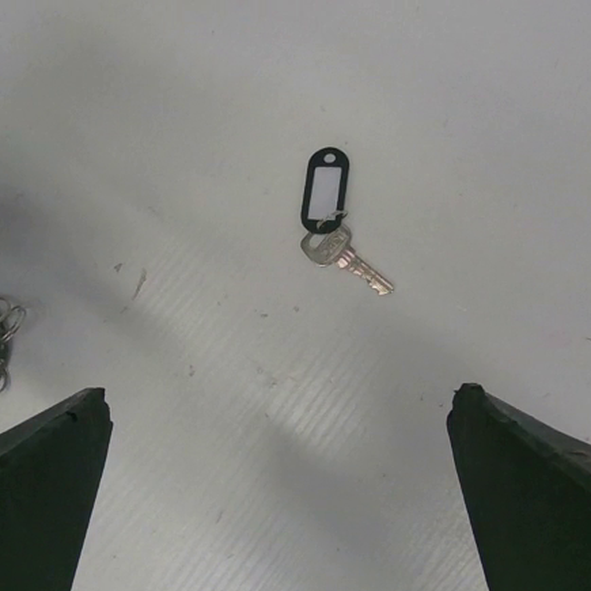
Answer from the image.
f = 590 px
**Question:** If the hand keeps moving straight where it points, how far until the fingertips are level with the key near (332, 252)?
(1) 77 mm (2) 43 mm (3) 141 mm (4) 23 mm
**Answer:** (3)

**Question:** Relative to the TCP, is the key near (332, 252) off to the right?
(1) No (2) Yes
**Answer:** (2)

